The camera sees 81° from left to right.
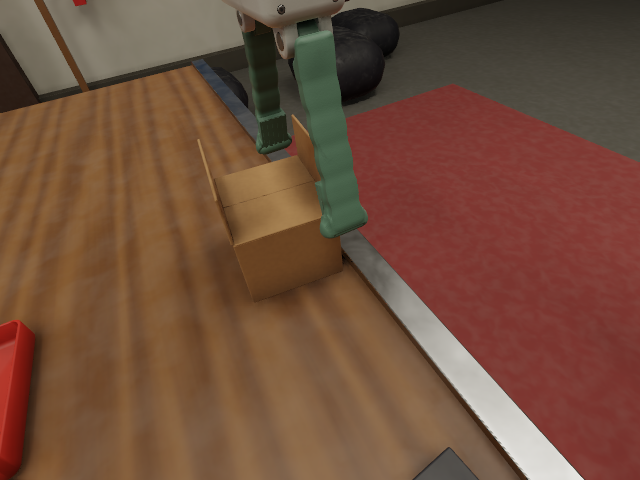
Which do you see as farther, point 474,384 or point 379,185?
point 379,185

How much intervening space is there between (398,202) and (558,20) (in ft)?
11.168

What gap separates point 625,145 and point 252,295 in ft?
8.065

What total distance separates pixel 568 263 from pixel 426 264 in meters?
0.546

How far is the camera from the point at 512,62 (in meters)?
3.062

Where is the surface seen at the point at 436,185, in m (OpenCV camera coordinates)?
(0.605, -0.283, 1.933)

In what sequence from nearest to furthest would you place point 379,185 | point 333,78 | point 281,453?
point 333,78
point 281,453
point 379,185

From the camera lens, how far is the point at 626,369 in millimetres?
1149

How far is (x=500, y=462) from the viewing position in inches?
11.10

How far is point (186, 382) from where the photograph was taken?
35.6cm

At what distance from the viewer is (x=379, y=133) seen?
7.871ft

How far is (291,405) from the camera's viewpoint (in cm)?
33.0

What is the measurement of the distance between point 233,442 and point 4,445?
0.606ft

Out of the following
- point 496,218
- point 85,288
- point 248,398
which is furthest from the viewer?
point 496,218

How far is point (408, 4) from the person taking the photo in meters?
4.113

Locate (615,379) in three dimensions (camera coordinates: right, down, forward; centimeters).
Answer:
(89.8, 42.4, 113.1)

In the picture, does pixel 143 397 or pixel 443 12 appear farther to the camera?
pixel 443 12

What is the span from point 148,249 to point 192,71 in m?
0.737

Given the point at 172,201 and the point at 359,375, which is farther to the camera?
the point at 172,201

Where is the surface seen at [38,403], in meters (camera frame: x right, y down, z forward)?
(-0.270, 0.157, 0.356)

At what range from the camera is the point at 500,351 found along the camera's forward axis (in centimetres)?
123.4

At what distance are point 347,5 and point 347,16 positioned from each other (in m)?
0.663

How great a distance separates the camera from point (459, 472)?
0.868 ft
